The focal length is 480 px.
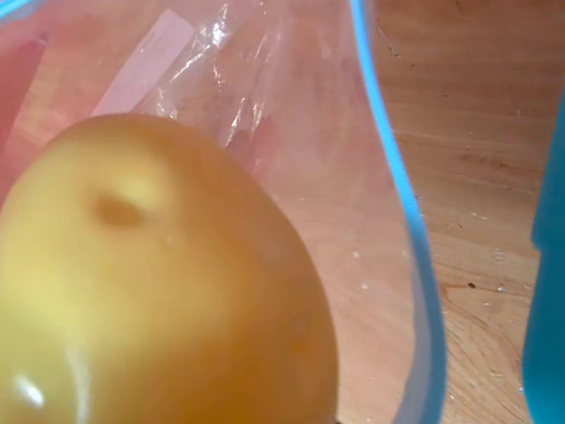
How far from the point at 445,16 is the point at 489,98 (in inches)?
2.40

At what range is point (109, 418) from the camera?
0.064m

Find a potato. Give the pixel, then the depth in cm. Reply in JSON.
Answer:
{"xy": [152, 324], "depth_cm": 6.7}

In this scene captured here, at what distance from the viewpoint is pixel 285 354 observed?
0.078 m

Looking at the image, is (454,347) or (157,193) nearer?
(157,193)

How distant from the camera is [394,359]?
28.5 centimetres

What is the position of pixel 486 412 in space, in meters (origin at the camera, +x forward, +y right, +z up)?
(0.265, 0.089, -0.087)

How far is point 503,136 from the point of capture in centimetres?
29.5

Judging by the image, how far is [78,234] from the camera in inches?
2.71

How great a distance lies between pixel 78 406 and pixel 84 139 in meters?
0.040

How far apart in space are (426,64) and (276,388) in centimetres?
28.4

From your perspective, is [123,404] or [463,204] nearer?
[123,404]

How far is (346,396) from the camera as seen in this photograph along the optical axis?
0.289 meters

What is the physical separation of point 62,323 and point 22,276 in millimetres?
11

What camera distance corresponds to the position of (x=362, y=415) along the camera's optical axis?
28.3 cm

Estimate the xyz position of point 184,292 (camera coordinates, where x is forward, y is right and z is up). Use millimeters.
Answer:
(70, -15, -11)

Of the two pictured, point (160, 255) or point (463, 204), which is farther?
point (463, 204)

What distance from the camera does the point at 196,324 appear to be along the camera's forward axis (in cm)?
7.0
